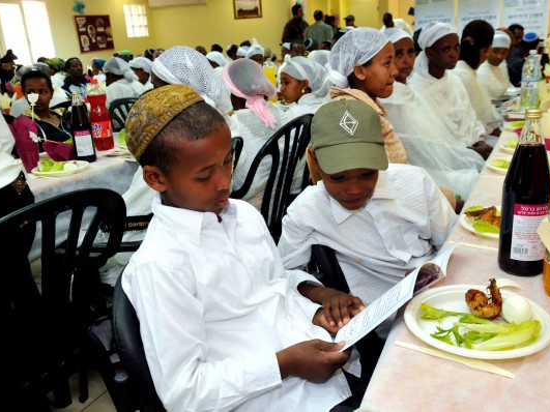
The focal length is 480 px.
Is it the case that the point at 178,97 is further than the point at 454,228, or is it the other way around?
the point at 454,228

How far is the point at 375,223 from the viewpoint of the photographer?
144cm

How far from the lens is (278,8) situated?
43.7 ft

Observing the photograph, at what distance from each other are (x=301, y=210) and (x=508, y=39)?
4.34 m

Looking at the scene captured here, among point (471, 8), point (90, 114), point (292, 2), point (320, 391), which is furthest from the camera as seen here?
point (292, 2)

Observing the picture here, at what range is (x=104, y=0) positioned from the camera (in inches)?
482

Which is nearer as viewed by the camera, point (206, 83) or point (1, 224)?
point (1, 224)

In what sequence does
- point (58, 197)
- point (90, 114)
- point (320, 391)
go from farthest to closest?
point (90, 114)
point (58, 197)
point (320, 391)

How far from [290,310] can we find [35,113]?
2880 mm

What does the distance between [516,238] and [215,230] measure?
65cm

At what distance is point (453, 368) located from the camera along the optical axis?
762mm

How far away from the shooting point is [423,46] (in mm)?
3638

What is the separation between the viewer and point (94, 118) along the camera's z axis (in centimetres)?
296

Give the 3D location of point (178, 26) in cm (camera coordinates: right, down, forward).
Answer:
(-278, -519, 1400)

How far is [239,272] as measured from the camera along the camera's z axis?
3.59 feet

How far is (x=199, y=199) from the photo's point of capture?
1.05 m

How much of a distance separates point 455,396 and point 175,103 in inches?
29.8

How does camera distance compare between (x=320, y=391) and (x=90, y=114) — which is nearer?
(x=320, y=391)

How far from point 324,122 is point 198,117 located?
0.44m

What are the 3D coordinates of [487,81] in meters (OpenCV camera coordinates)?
(2.18, -1.28, 4.91)

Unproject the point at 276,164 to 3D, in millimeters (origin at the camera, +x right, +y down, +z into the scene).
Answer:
(5, -207, 2375)

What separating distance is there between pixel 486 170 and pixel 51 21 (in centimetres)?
1122

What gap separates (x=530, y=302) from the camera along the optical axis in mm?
901
